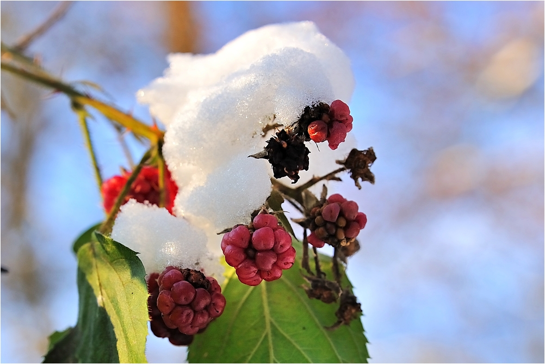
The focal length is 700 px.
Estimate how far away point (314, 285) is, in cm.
15.0
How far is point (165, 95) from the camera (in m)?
0.175
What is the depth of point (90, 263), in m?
0.148
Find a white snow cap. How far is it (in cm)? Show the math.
Position in the image: (236, 122)
Opposite edges: (144, 264), (310, 22)
Apparent span = √((310 - 144)² + (264 - 22)²) = 293 px
True span ≈ 6.0 cm
Depth = focal length · true span / apparent span = 700 · 6.0 / 293 = 14.3 cm
